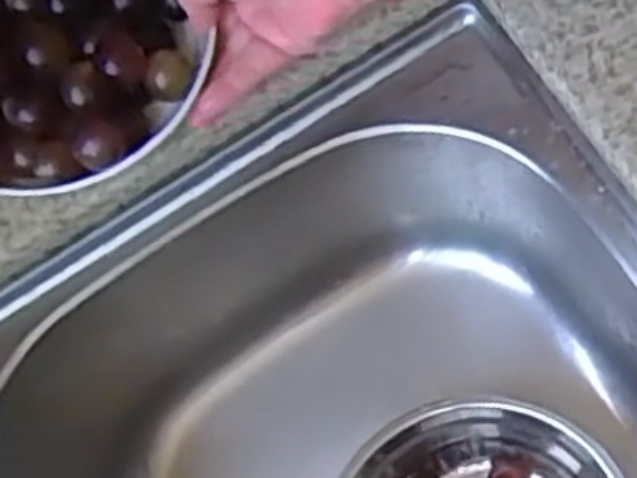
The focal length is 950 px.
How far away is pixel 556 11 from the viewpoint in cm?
53.0

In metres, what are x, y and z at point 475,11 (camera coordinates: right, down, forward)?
(0.094, -0.131, 0.563)

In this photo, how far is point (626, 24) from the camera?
51.8 cm

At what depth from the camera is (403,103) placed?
0.565 m

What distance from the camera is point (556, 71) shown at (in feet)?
1.701

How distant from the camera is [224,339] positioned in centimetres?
69.6

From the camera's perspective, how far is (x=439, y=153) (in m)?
0.581

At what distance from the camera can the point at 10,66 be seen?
0.516 meters

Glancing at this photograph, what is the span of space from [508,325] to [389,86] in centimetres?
24.3

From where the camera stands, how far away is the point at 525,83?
1.824ft

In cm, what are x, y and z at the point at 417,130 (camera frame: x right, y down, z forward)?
(6.0, -6.3, 56.3)

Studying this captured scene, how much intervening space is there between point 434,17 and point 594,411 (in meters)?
0.325

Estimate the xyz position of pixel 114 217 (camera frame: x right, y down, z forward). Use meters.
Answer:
(-0.105, -0.009, 0.571)

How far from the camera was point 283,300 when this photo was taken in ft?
2.306
